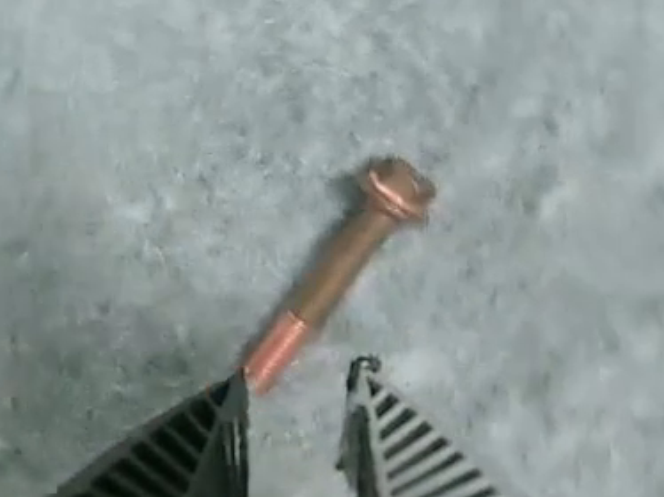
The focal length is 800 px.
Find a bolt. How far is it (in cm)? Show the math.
Location: (338, 268)
Endpoints: (239, 360), (416, 168)
Apparent size = sqrt((416 - 239)^2 + (360 - 168)^2) = 261 px
Real size ≈ 7.0 cm
Depth = focal length * real size / apparent size = 800 * 7.0 / 261 = 21.5 cm
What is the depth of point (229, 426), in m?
0.119
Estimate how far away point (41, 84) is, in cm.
23.5
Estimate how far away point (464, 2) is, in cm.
19.0
